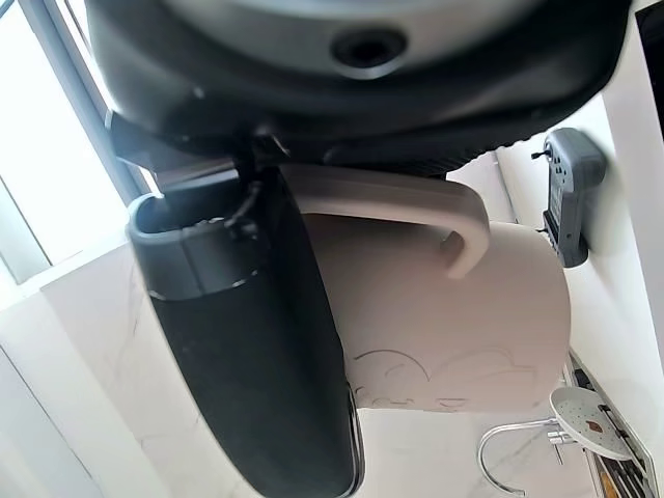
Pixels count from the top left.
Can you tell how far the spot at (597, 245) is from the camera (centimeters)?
39.2
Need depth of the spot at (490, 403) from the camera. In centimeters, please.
10.2
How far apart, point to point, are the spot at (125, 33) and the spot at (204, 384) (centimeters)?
6.0
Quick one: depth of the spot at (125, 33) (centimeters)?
4.3
